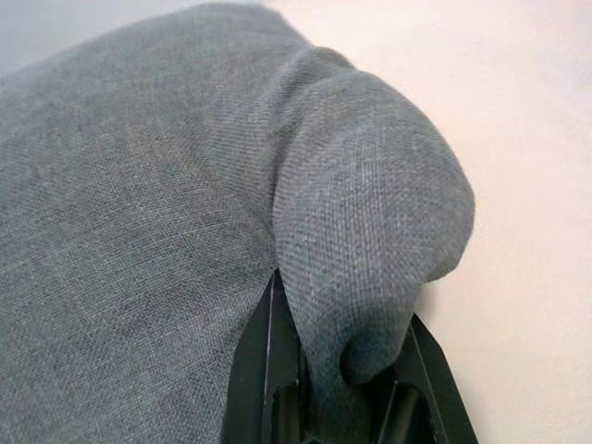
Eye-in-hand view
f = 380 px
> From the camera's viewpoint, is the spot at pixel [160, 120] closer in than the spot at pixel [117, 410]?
no
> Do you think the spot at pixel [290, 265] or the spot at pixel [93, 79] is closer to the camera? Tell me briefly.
Closer: the spot at pixel [290, 265]
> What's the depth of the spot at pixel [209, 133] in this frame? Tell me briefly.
It's 11.1 cm away.
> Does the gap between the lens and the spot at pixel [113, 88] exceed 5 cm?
yes
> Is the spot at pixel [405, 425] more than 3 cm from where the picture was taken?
yes
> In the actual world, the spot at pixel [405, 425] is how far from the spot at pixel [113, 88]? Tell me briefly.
12.5 cm or so.
